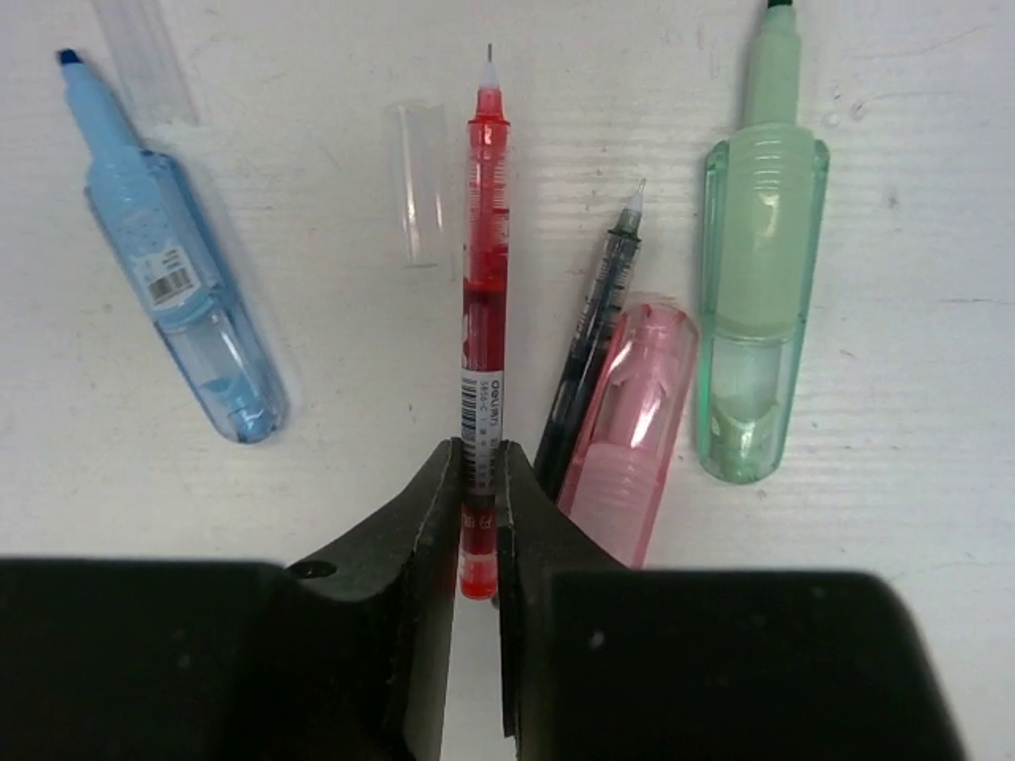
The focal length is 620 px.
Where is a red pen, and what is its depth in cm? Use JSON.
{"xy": [484, 302], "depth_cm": 13.2}
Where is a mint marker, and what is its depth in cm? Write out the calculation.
Position in the image: (766, 175)
Edge pixels: (704, 233), (816, 249)
Span in pixels = √((816 - 704)² + (249 - 233)²) = 113 px
Actual span ≈ 2.6 cm
Distance from the camera = focal length · actual span / span in pixels = 620 · 2.6 / 113 = 14.3 cm
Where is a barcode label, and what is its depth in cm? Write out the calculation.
Position in the image: (481, 387)
Edge pixels: (482, 373), (482, 495)
Span in pixels = 495 - 373 = 122 px
Actual span ≈ 2.9 cm
Distance from the camera = focal length · actual span / span in pixels = 620 · 2.9 / 122 = 14.7 cm
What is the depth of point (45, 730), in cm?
2.9
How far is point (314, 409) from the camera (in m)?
0.183
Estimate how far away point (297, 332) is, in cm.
17.9
